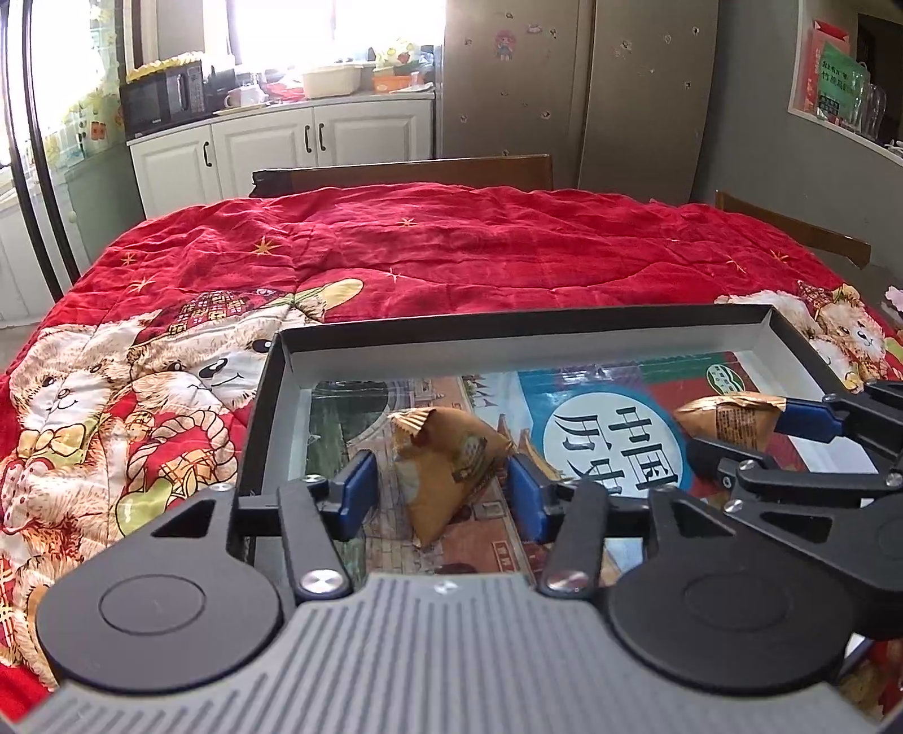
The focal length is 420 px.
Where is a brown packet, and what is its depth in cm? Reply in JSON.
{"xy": [446, 457], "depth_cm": 14.5}
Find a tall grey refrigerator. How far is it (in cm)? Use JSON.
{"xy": [603, 85], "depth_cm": 103.7}
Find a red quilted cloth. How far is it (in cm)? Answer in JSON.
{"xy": [127, 398], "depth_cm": 20.8}
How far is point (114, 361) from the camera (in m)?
0.233
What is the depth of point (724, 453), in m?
0.153
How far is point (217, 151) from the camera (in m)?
1.395
